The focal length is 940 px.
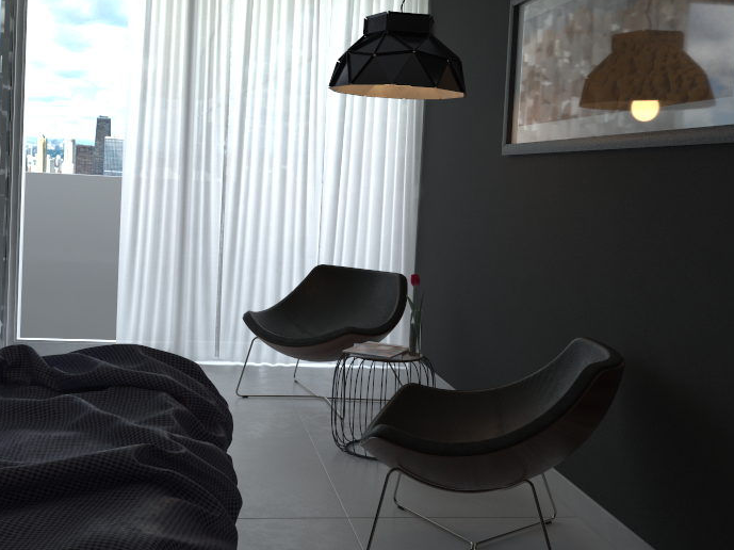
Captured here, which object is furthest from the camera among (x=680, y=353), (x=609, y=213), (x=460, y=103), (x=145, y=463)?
(x=460, y=103)

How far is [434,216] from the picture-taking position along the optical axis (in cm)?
562

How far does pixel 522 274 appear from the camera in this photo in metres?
4.14

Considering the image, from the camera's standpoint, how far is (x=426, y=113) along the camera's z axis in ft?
19.3

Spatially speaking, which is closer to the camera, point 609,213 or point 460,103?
point 609,213

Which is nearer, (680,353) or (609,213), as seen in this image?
(680,353)

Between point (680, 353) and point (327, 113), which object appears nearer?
point (680, 353)

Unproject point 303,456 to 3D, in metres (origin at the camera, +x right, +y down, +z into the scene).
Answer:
(-0.27, 0.77, 4.02)

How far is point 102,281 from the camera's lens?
19.0 feet

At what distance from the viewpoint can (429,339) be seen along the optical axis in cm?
562

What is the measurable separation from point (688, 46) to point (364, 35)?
1.58m

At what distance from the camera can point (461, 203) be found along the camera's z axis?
16.6 feet

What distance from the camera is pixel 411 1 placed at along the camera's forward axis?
5794 mm

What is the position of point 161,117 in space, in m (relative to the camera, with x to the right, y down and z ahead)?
(-1.24, -0.95, 5.60)

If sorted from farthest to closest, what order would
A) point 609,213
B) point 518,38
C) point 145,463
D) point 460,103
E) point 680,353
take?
point 460,103 > point 518,38 > point 609,213 > point 680,353 > point 145,463

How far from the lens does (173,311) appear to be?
5787 mm

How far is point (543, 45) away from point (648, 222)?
1.22m

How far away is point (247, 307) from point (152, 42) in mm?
1714

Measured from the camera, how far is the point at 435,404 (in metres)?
3.39

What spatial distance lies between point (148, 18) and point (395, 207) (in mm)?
1897

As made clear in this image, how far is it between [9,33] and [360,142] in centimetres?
217

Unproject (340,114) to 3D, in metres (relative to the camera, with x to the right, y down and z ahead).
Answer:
(-0.17, -0.99, 5.80)

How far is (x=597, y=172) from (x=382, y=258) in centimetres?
269
